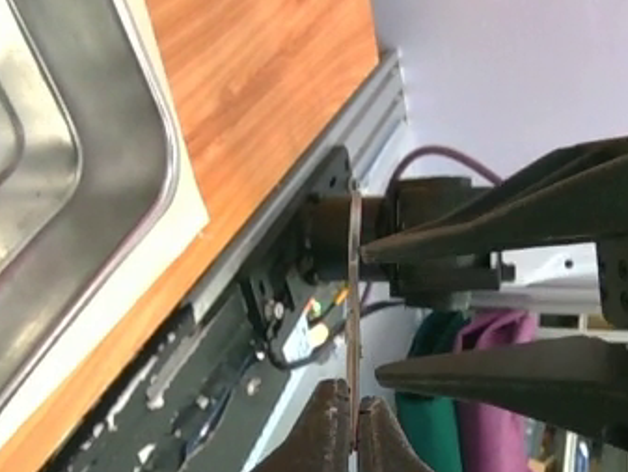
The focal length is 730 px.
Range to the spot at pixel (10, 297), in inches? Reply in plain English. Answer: From where the picture was taken, the spot at pixel (10, 297) is about 10.6 inches away.
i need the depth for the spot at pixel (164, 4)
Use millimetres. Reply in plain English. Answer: Along the camera's viewing axis, the spot at pixel (164, 4) is 389 millimetres out.
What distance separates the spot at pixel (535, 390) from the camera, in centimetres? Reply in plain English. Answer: Measured from the camera, the spot at pixel (535, 390) is 19.4 centimetres away.
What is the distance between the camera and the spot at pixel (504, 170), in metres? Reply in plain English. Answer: The range from the camera to the spot at pixel (504, 170) is 0.810 metres.
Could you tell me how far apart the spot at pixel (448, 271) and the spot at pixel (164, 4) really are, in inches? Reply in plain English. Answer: In the real scene, the spot at pixel (448, 271) and the spot at pixel (164, 4) are separated by 8.9 inches, point to point.
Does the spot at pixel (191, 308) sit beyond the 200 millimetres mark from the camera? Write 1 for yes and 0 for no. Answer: 1
